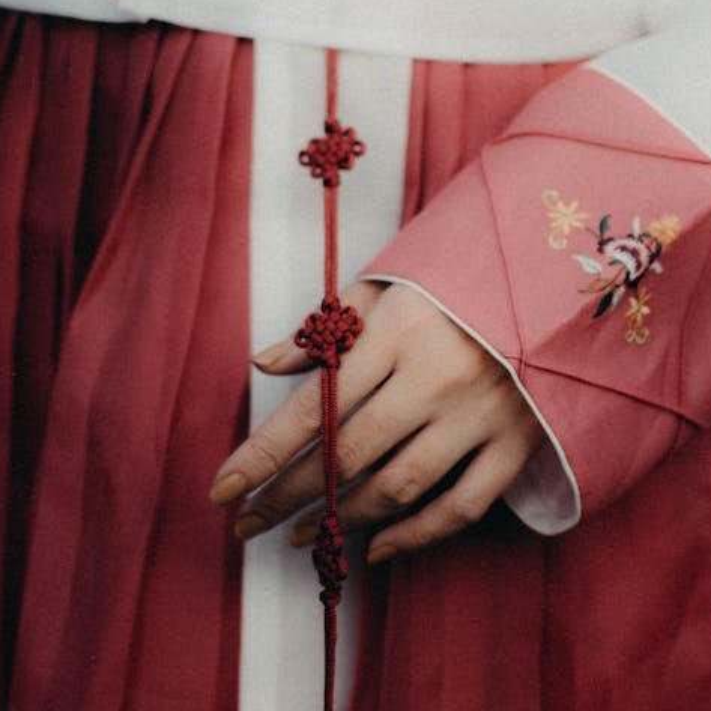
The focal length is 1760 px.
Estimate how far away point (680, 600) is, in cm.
77.0
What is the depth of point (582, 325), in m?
0.699
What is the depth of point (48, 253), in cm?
79.9
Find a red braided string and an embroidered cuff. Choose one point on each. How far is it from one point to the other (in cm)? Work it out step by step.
Red braided string: pixel (329, 582), depth ≈ 70.9 cm
Embroidered cuff: pixel (589, 281), depth ≈ 69.8 cm
Gap across the image ≈ 15.9 cm
Depth gap = 70.9 - 69.8 = 1.1 cm
Distance = √(gap across the image² + depth gap²) = √(15.9² + 1.1²) = 15.9 cm
